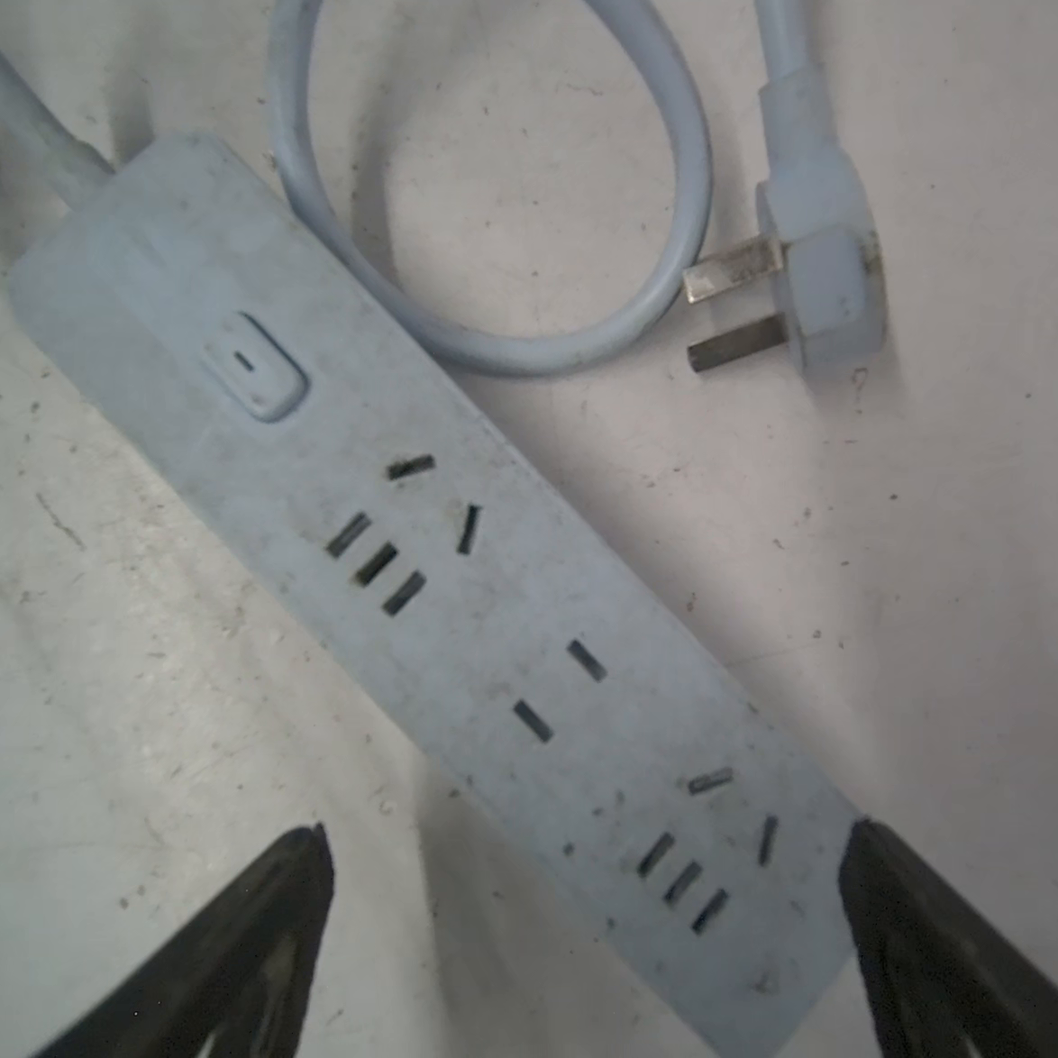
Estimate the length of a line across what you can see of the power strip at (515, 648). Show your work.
Physical size ~ 17.1 cm
Edge pixels: (89, 199), (830, 981)
Size in the image = sqrt((830 - 89)**2 + (981 - 199)**2) = 1077 px
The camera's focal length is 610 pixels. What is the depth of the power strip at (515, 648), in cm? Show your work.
Depth = focal length * physical size / size in the image = 610 * 17.1 / 1077 = 9.7 cm
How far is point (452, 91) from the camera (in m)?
0.135
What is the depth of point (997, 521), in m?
0.144
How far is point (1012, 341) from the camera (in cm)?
14.8
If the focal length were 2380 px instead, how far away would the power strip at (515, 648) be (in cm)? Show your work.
Depth = focal length * physical size / size in the image = 2380 * 17.1 / 1077 = 37.8 cm
